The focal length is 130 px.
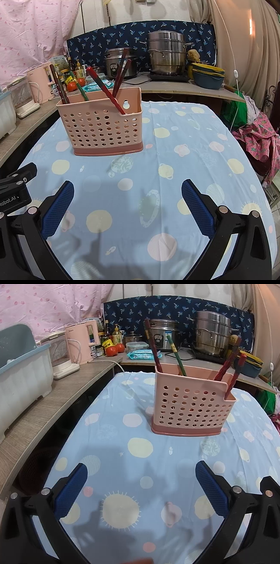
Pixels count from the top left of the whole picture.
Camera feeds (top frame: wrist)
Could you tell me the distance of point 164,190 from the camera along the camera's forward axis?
0.241 metres

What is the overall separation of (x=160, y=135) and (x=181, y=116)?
15.8cm

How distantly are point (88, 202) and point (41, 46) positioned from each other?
1248 mm

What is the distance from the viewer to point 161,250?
152 mm

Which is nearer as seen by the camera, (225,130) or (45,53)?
(225,130)

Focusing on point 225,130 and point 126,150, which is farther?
point 225,130

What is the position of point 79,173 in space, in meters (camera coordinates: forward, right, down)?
(0.279, -0.138, 0.076)

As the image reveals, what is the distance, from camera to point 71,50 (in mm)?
1020

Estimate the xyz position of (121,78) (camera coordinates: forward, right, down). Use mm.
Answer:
(244, -34, -123)

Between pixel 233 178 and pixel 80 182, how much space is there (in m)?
0.348

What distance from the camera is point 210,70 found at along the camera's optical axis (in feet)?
2.121

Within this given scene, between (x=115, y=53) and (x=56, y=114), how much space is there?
0.632 meters

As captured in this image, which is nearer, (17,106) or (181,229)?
(181,229)

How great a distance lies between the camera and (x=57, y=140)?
375 mm

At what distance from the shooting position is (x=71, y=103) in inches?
11.46

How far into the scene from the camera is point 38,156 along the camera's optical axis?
319 mm

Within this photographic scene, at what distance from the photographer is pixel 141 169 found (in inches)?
11.22
